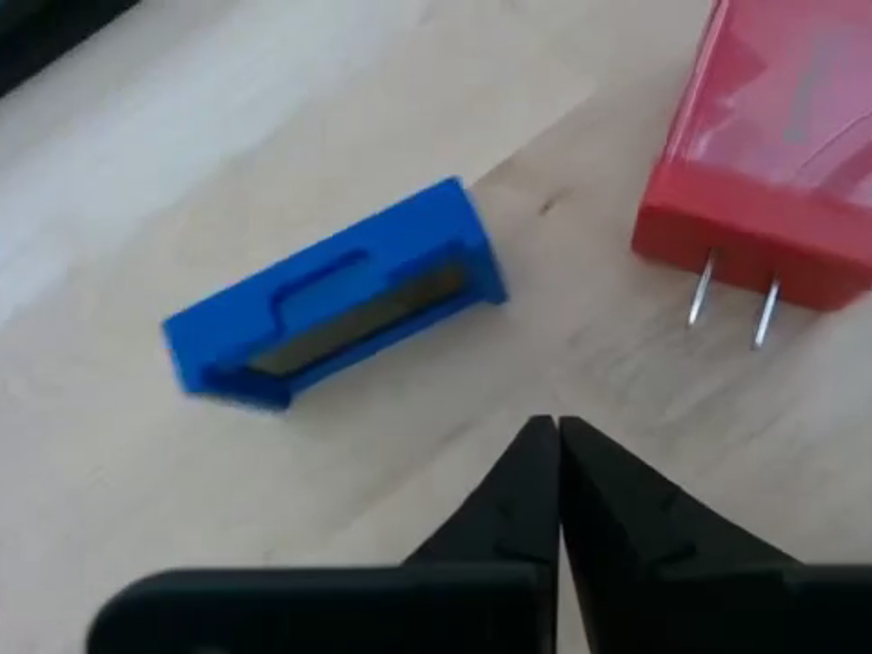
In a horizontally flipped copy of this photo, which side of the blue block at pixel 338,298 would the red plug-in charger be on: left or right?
left

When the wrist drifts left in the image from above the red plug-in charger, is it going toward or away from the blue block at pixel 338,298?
toward

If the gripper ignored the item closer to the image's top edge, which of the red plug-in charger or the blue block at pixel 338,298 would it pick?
the blue block

